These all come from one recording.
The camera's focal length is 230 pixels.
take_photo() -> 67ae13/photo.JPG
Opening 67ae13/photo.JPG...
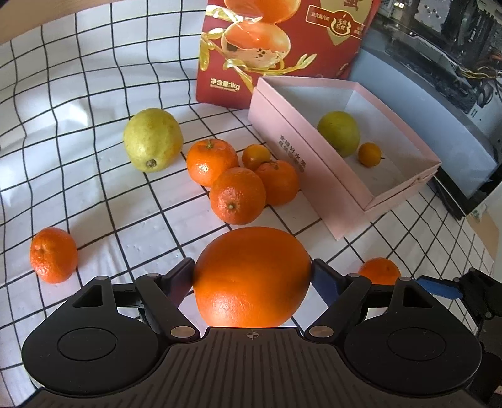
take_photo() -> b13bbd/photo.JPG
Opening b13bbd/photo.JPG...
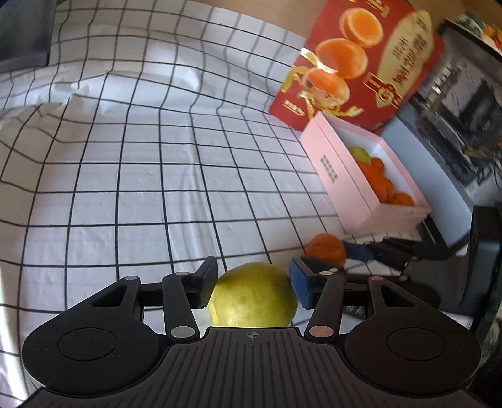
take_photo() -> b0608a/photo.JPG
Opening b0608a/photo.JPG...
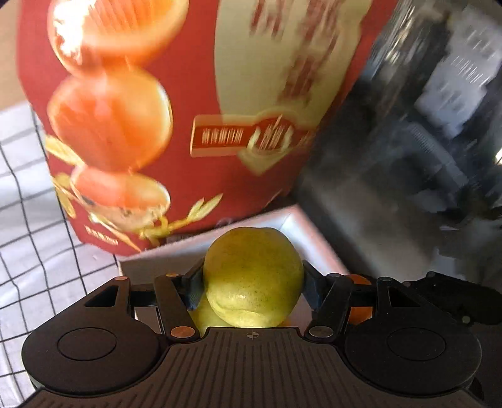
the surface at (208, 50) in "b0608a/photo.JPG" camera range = 10 cm
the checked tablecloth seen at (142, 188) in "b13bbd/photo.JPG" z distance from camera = 22 cm
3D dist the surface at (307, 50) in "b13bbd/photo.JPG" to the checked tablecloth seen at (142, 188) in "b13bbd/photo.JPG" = 34 cm
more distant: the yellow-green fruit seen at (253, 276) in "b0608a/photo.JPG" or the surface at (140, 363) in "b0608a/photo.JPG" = The yellow-green fruit seen at (253, 276) in "b0608a/photo.JPG"
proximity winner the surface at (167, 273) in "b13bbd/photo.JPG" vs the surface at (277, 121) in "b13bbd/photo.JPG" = The surface at (167, 273) in "b13bbd/photo.JPG"
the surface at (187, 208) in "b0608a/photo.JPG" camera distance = 18 cm
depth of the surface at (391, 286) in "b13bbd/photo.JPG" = 8 cm
